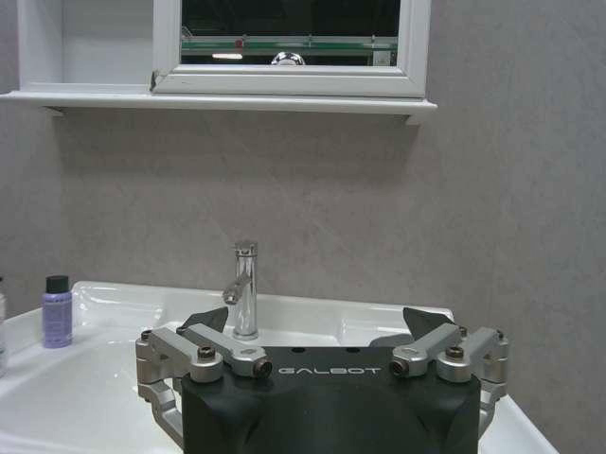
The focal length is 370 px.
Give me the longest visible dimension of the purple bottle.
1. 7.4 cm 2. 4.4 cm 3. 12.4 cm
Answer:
3
